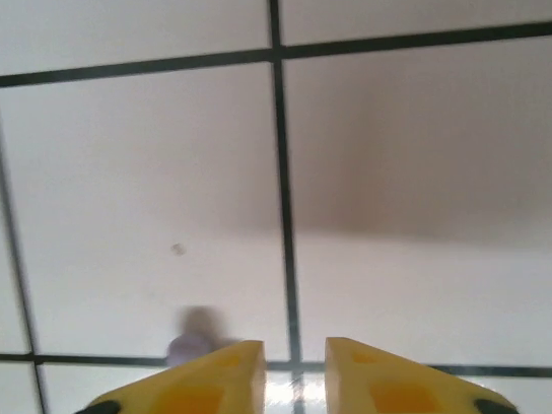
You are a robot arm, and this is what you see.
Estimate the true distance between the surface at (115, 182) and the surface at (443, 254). 107 mm.
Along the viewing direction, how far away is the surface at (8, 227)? 144 mm.
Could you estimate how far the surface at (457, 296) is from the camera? 120 mm.
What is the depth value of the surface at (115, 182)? 134 mm.
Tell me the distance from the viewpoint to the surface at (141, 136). 130 mm.
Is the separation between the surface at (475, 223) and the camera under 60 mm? No.
